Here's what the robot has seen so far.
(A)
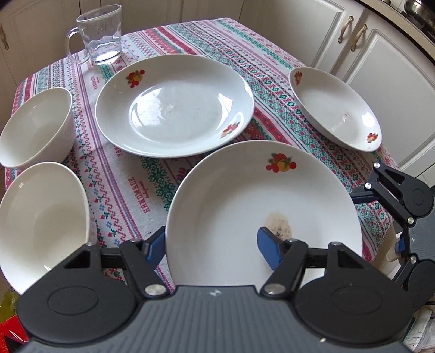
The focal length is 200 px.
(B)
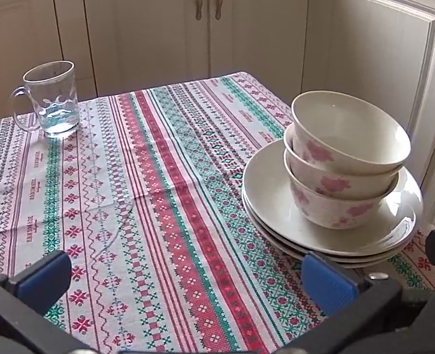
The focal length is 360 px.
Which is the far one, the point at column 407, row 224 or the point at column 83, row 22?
The point at column 83, row 22.
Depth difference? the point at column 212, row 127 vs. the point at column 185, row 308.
Around 23.3 centimetres.
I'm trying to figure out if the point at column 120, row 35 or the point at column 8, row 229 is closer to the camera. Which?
The point at column 8, row 229.
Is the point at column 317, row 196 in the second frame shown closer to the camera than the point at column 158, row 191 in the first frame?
No.
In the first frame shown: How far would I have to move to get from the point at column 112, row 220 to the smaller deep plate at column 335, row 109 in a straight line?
Around 35.9 centimetres.
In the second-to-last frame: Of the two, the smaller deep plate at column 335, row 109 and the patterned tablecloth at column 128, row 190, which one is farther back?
The smaller deep plate.
